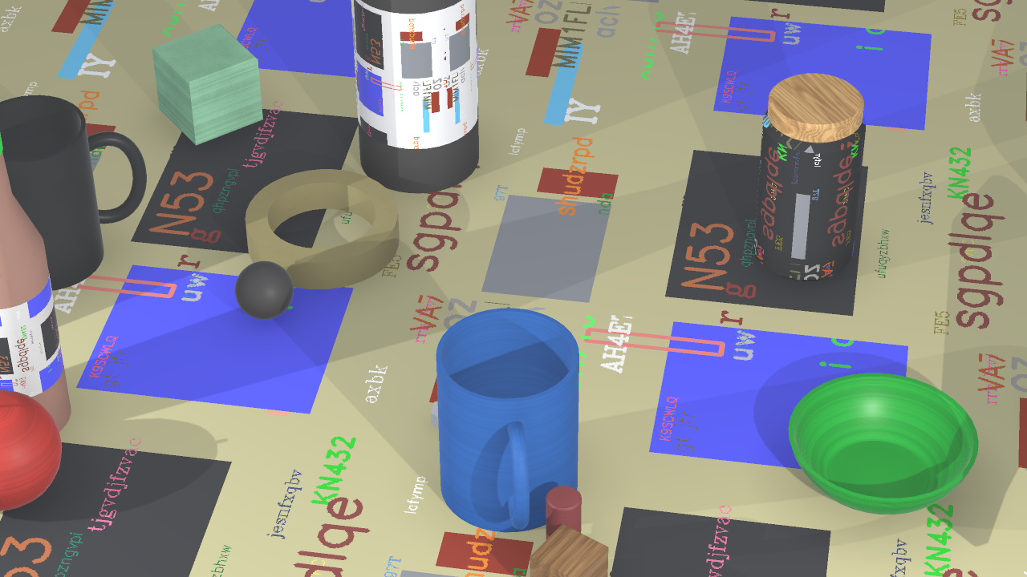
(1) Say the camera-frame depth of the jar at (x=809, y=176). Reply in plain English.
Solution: Relative to the camera, the jar at (x=809, y=176) sits at a depth of 1.66 m.
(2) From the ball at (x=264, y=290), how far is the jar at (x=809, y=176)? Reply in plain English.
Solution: The direct distance between the ball at (x=264, y=290) and the jar at (x=809, y=176) works out to 0.37 m.
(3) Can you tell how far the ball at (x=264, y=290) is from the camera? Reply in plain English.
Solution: The ball at (x=264, y=290) lies at roughly 1.67 m from the camera.
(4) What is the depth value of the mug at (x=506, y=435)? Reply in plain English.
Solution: Looking through the camera, the mug at (x=506, y=435) is about 1.48 m away.
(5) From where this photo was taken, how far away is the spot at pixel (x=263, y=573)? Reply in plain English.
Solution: In this image, the depth of the spot at pixel (x=263, y=573) is roughly 1.51 m.
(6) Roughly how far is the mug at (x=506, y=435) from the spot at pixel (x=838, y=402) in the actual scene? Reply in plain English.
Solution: Measured point to point, the mug at (x=506, y=435) and the spot at pixel (x=838, y=402) are 0.24 m apart.
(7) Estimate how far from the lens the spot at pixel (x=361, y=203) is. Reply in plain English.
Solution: Relative to the camera, the spot at pixel (x=361, y=203) sits at a depth of 1.77 m.
